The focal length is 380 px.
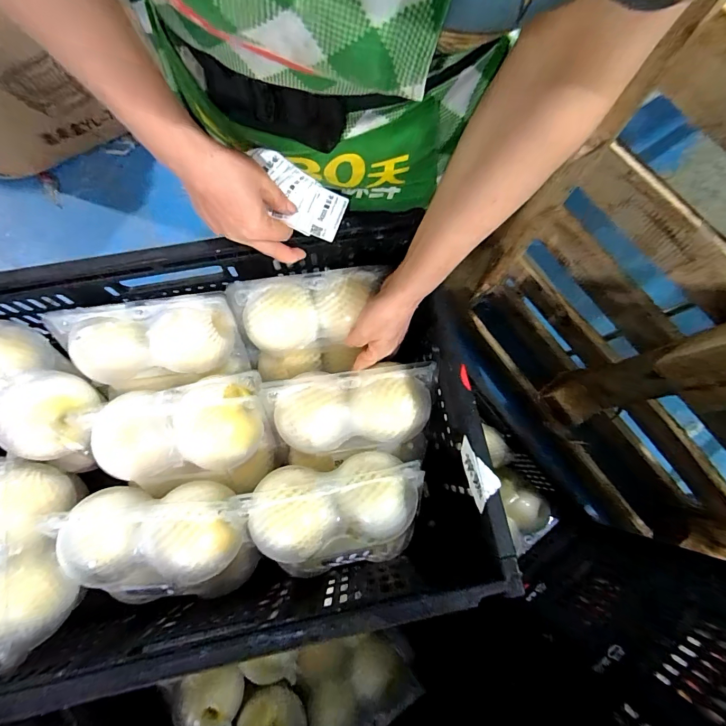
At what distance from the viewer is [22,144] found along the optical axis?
1113 millimetres

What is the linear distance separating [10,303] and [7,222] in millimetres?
1178

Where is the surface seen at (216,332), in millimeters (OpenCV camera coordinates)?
(-171, -36, 450)

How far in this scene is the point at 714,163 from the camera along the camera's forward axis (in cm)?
129.5

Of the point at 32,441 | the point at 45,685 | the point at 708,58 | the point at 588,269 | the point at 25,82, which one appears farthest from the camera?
the point at 25,82

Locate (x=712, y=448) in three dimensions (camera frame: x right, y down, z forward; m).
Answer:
(0.943, 0.230, 1.038)

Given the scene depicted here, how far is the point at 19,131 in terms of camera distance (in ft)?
3.56

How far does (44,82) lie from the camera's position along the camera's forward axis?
1121 mm

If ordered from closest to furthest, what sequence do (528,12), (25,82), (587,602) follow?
1. (528,12)
2. (587,602)
3. (25,82)

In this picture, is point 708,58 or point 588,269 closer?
point 708,58

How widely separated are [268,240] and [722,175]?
1.68m

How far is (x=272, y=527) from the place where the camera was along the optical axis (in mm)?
386

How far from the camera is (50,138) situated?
1.17 meters

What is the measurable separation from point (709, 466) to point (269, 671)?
1.02 meters

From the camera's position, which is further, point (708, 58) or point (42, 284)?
point (708, 58)

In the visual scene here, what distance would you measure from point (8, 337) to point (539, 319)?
3.862 feet

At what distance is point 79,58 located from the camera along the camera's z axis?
9.79 inches

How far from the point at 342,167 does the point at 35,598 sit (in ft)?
1.67

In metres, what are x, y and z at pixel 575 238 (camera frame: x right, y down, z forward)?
(0.453, -0.266, 0.821)

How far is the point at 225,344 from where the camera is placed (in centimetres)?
47.4

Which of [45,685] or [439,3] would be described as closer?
[439,3]

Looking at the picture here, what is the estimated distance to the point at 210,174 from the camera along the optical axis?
31.5 centimetres

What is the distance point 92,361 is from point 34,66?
1.24 meters
